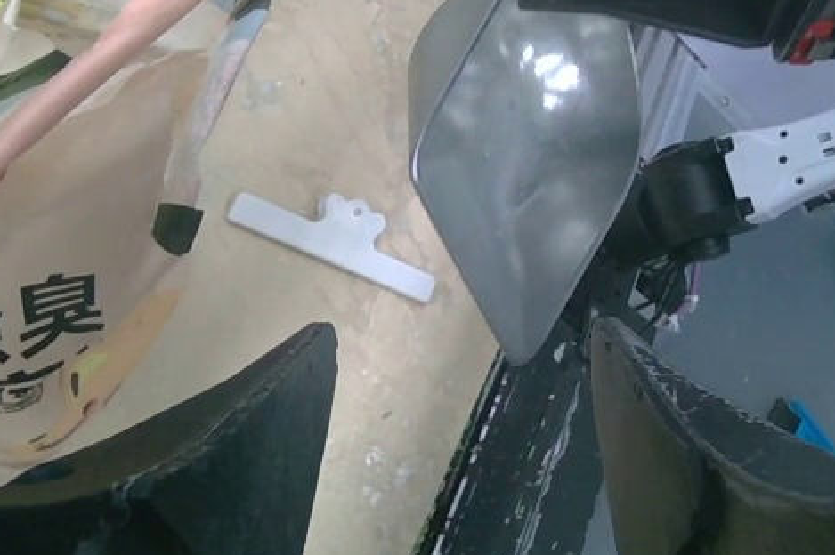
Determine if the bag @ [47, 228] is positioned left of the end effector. Yes.
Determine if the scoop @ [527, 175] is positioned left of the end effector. No.
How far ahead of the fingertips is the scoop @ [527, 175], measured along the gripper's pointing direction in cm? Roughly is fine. 7 cm.
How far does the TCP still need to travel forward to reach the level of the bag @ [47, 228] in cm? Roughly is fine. 4 cm.
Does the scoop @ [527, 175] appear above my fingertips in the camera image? Yes.
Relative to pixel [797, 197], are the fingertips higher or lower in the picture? Lower.
